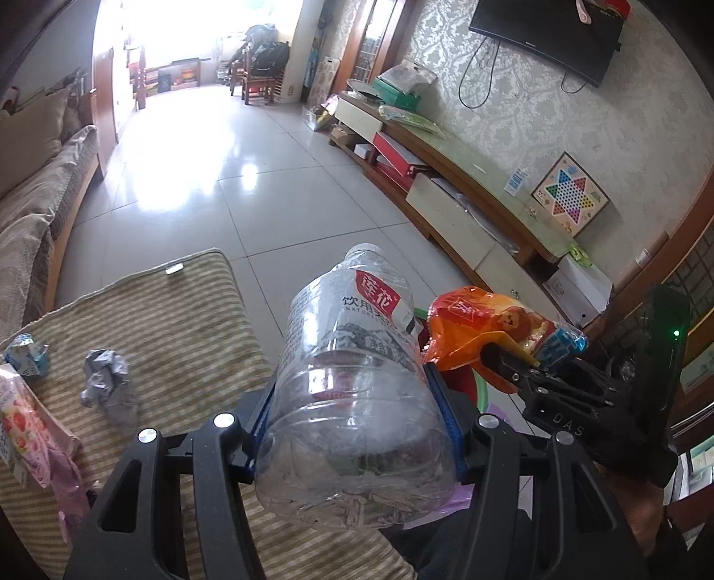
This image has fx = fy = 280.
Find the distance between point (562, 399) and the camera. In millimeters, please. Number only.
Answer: 113
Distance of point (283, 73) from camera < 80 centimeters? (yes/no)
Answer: No.
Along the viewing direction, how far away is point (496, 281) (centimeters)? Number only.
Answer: 99.4
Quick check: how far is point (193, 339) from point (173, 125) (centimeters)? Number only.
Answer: 240.4
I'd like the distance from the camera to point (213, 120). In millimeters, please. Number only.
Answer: 1681
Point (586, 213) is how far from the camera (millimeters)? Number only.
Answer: 837
